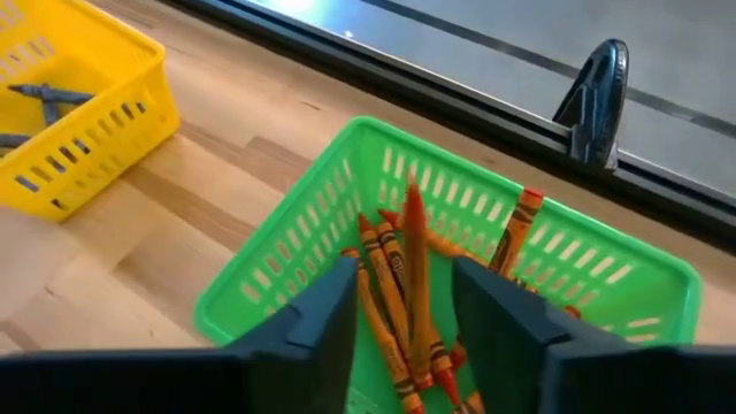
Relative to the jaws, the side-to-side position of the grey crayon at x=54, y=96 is 219 millimetres to the left.
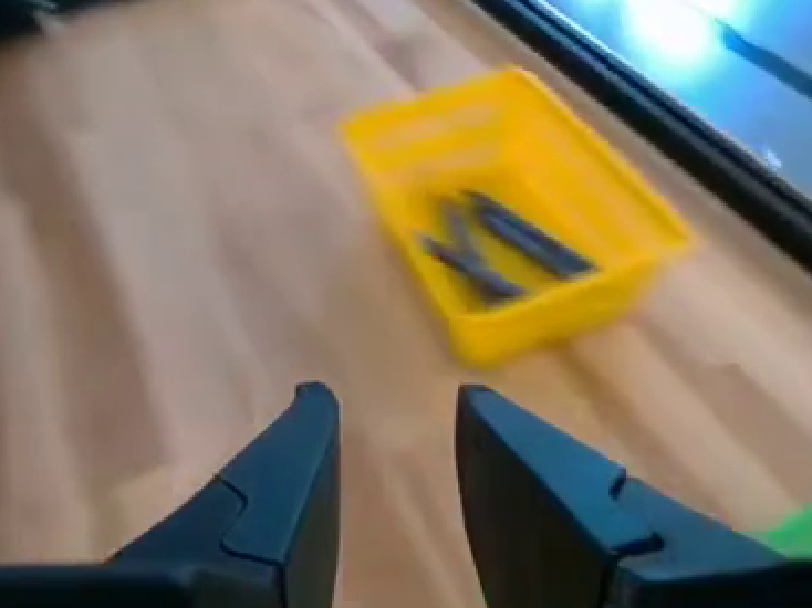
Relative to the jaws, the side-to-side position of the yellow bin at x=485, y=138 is 73 millimetres to the right.
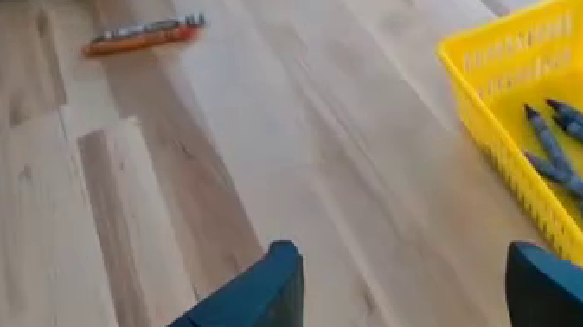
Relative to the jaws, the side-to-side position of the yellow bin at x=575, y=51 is 127 millimetres to the right.
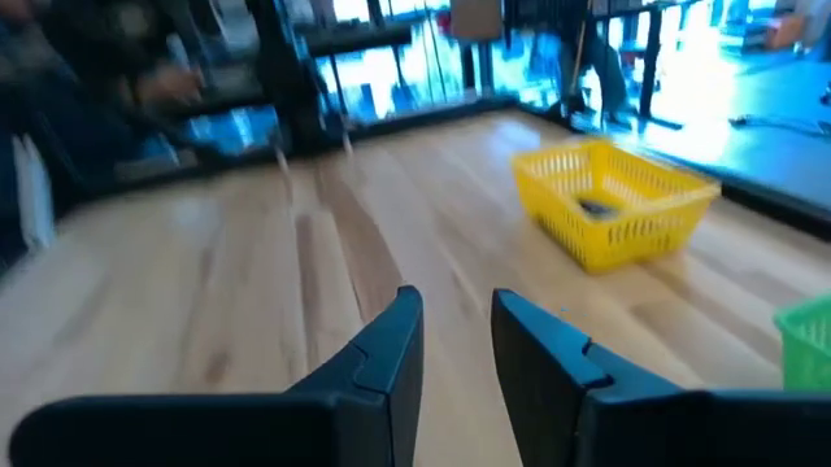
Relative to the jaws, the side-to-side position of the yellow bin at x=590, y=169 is 165 millimetres to the right.
